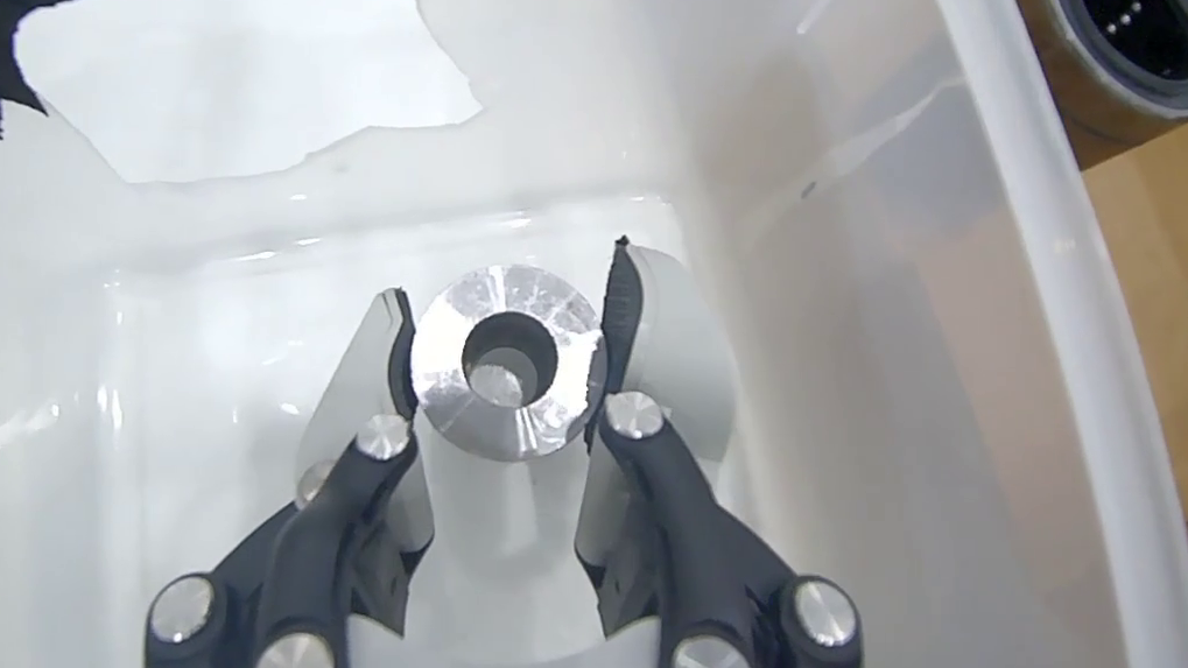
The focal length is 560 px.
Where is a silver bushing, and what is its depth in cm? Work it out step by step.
Location: (501, 430)
Edge pixels: (505, 266), (505, 462)
Span in the image = 462 - 266 = 196 px
True span ≈ 3.7 cm
Depth = focal length * true span / span in the image = 560 * 3.7 / 196 = 10.6 cm
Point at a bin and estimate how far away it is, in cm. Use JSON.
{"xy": [1028, 86], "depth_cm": 7.1}
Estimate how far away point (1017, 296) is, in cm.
7.0
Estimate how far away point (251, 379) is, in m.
0.154
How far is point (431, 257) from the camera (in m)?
0.164
